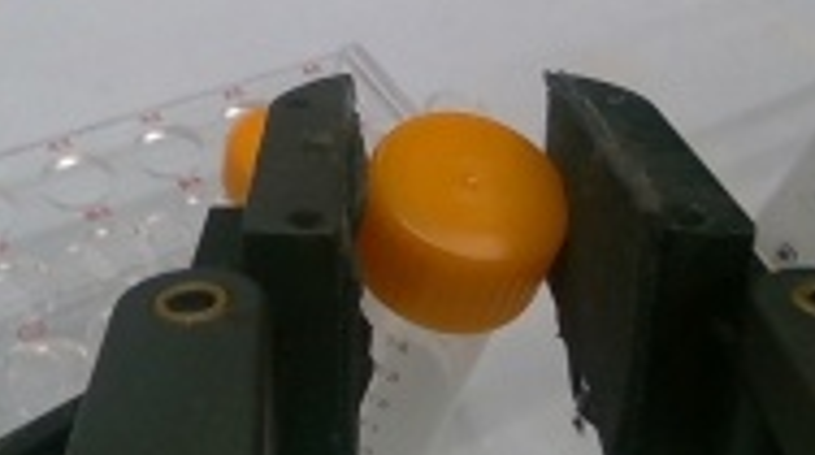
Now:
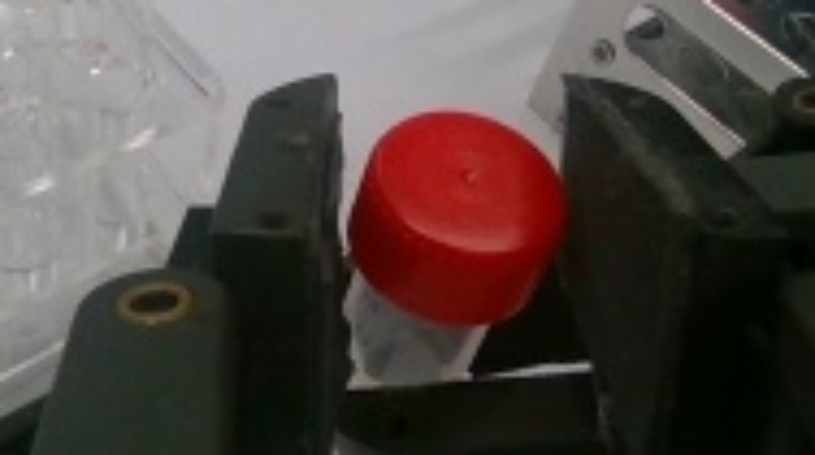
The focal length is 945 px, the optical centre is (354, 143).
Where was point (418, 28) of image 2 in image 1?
hidden
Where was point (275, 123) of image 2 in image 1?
on the gripper
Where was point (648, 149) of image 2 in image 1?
on the gripper
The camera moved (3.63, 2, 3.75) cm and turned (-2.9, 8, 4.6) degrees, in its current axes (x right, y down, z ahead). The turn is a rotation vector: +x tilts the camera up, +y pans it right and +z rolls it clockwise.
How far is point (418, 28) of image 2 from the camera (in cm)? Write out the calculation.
In image 1: hidden, so can't triangulate
Estimated depth: about 34.6 cm
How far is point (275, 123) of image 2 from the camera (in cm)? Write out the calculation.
In image 1: it moves with the camera, so can't triangulate
Estimated depth: about 9.7 cm
